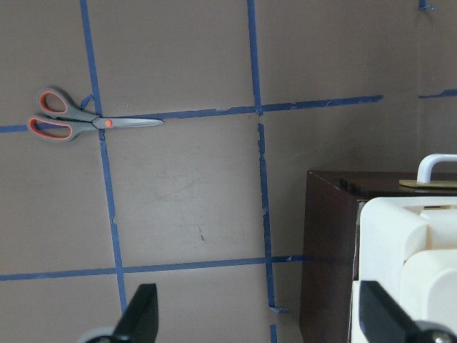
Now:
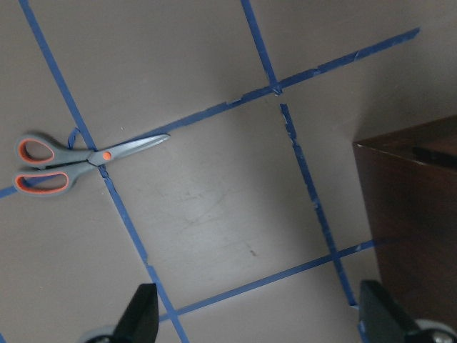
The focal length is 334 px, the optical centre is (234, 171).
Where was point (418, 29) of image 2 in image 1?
[381, 96]
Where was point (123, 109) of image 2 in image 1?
[133, 90]
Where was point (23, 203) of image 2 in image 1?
[28, 141]
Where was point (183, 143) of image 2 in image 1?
[172, 131]
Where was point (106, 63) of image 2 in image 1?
[131, 50]
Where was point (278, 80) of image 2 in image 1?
[261, 104]
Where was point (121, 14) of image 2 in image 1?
[153, 17]
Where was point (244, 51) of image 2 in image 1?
[241, 74]
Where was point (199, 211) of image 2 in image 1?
[169, 190]
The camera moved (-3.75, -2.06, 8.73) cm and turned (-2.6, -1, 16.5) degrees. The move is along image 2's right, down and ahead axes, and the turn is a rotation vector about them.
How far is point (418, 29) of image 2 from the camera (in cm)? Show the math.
In image 1: (381, 96)
Lens distortion: small
With the camera's turn undone = (381, 96) rotated by (2.6, 1, -16.5) degrees = (360, 39)
Parallax in x = 360 − 418 = -58 px
Pixels from centre = 360 − 234 = 126 px
Depth = (focal length × move right − pixels from centre × move ahead) ÷ parallax = (334 × (-3.75) − 126 × 8.73) ÷ (-58) = (-1252.5 − 1099.98) ÷ (-58) = -2352.48 ÷ (-58) = 40.6 cm
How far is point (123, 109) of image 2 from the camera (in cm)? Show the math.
In image 1: (133, 90)
Lens distortion: small
With the camera's turn undone = (133, 90) rotated by (2.6, 1, -16.5) degrees = (117, 106)
Parallax in x = 117 − 123 = -6 px, too small to triangulate
Depth ≈ 41.1 cm
